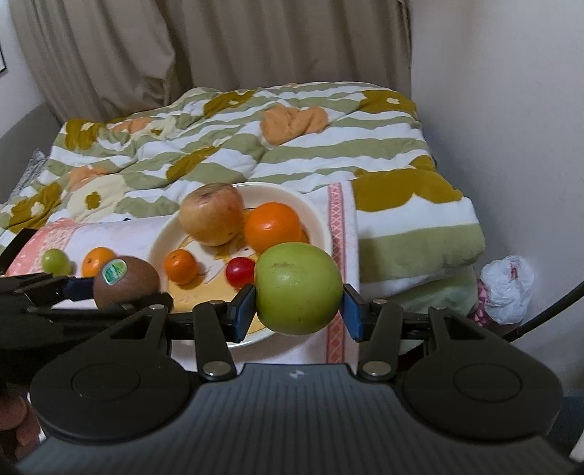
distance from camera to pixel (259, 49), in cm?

roughly 113.2 cm

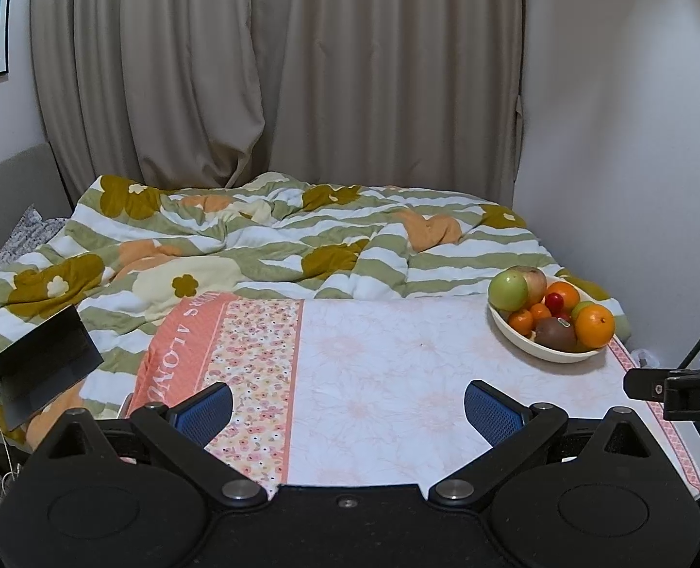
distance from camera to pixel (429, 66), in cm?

roughly 129.1 cm

